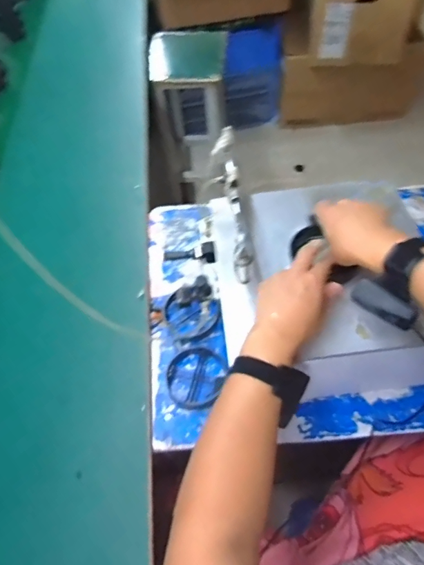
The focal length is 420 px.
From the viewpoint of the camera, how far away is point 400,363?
0.69m

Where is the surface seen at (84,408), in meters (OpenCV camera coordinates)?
(-0.271, 0.267, 0.890)

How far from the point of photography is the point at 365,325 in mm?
545

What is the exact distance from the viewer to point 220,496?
390 mm

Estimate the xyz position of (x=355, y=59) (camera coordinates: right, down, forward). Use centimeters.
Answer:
(59.9, -93.3, 175.6)

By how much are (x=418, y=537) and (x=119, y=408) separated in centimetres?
61.4

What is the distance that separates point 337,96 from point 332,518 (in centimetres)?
184.0

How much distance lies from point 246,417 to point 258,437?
2.3 centimetres

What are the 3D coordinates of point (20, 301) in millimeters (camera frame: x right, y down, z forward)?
(-401, 39, 876)

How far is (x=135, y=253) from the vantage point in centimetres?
97.6

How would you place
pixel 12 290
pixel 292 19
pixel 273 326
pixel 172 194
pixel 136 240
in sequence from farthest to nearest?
pixel 292 19, pixel 172 194, pixel 136 240, pixel 12 290, pixel 273 326

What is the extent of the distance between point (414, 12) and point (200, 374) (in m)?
1.73

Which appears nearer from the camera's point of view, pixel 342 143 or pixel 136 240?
pixel 136 240

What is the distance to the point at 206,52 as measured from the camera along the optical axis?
1.43 meters

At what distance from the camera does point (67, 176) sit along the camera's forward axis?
1.01 metres

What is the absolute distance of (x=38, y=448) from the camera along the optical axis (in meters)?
0.79

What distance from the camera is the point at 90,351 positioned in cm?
93.7

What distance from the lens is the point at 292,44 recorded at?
1887 mm

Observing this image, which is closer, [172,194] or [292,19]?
[172,194]

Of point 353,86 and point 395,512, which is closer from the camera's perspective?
point 395,512

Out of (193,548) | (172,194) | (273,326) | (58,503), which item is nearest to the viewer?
(193,548)

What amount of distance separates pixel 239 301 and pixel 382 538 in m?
0.37

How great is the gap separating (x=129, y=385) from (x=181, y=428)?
1.150 feet
